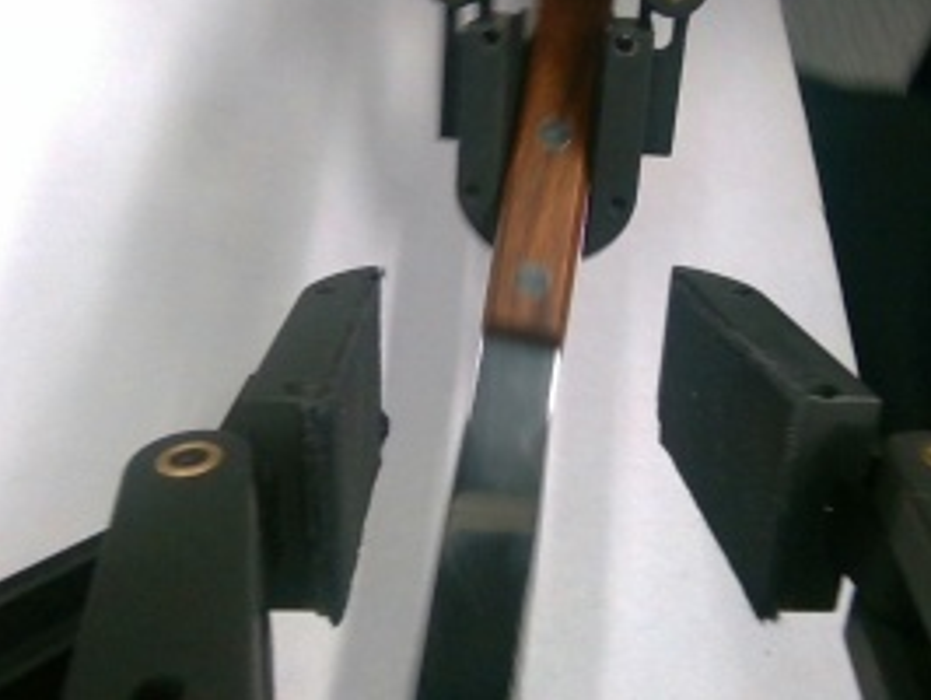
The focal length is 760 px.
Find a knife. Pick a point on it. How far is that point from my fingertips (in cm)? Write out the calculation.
Where the fingertips would meet: at (520, 330), depth: about 11.4 cm
Knife: at (474, 635), depth: about 9.5 cm
Forward = object depth - fingertip depth = 9.5 - 11.4 = -1.9 cm
Right of the fingertips: about -0.7 cm
Down from the fingertips: about 3.7 cm
Straight-line distance = sqrt(forward^2 + right^2 + down^2) = sqrt((-1.9)^2 + (-0.7)^2 + 3.7^2) = 4.2 cm
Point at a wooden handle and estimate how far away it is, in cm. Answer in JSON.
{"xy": [544, 194], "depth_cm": 12.8}
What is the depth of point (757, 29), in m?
0.224
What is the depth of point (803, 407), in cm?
7.0
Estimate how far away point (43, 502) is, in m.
0.154
